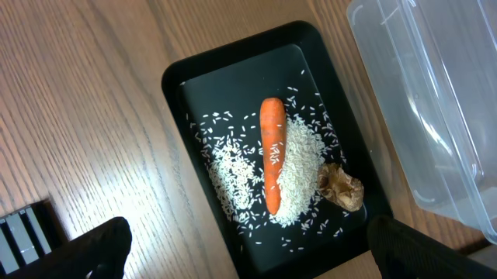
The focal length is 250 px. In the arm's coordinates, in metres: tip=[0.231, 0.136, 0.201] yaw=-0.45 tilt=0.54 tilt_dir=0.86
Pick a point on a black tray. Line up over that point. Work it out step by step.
Black tray: pixel (220, 81)
Where the gripper would land: (222, 178)
Offset right in the image ≈ -0.006 m
Offset up in the image ≈ 0.117 m
Image right, in the arm's axes = (cos(yaw), sin(yaw)) = (cos(-0.45), sin(-0.45)) = (0.900, -0.435)
Image up, in the arm's axes = (-sin(yaw), cos(yaw)) = (0.435, 0.900)
Move = offset right * image right + offset up * image up = -0.006 * (0.900, -0.435) + 0.117 * (0.435, 0.900) = (0.045, 0.108) m
New position = tip + move = (0.231, 0.136) + (0.045, 0.108) = (0.276, 0.244) m
Distance to move = sqrt(0.045^2 + 0.108^2) = 0.117 m
Lined up to begin with (within 0.02 m)? 0.117 >= 0.02, so no
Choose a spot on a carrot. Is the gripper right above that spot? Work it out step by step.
Carrot: pixel (273, 118)
Where the gripper would land: (222, 178)
Offset right in the image ≈ 0.055 m
Offset up in the image ≈ 0.070 m
Image right, in the arm's axes = (cos(yaw), sin(yaw)) = (cos(-0.45), sin(-0.45)) = (0.900, -0.435)
Image up, in the arm's axes = (-sin(yaw), cos(yaw)) = (0.435, 0.900)
Move = offset right * image right + offset up * image up = 0.055 * (0.900, -0.435) + 0.070 * (0.435, 0.900) = (0.080, 0.039) m
New position = tip + move = (0.231, 0.136) + (0.080, 0.039) = (0.311, 0.175) m
Distance to move = sqrt(0.080^2 + 0.039^2) = 0.089 m
Lined up (within 0.02 m)? 0.089 >= 0.02, so no
